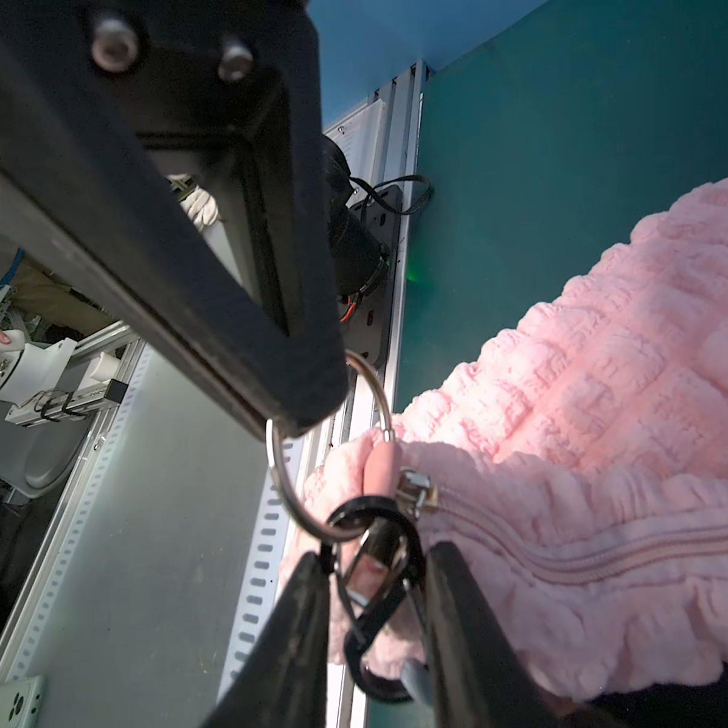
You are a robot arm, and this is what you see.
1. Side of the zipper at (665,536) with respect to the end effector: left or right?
Right
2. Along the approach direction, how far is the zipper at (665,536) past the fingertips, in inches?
~1 in
